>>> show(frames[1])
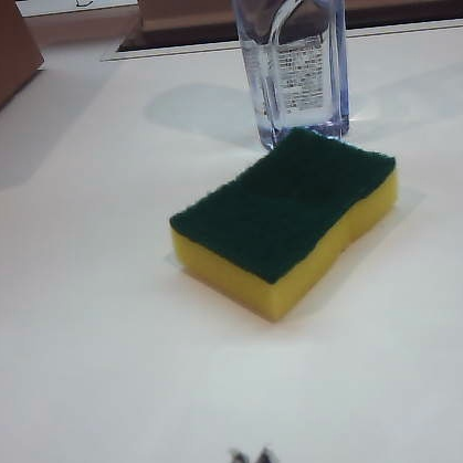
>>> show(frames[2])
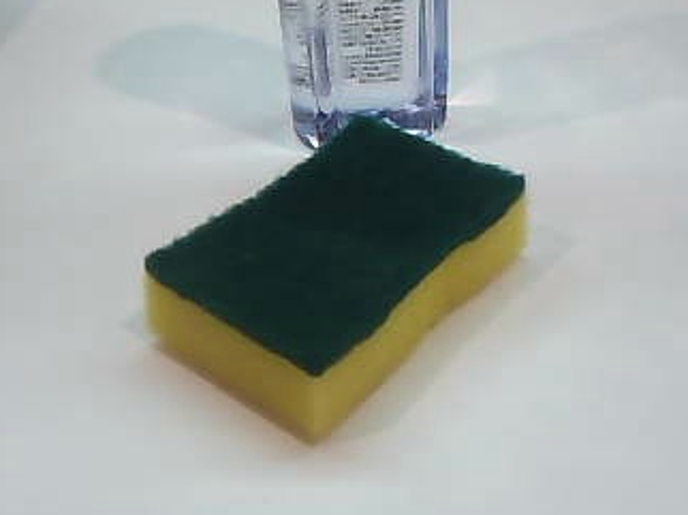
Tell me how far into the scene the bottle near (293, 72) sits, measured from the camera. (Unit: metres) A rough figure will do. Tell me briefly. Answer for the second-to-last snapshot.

Approximately 0.29 metres.

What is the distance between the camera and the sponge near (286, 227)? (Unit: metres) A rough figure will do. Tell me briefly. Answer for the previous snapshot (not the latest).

Approximately 0.24 metres.

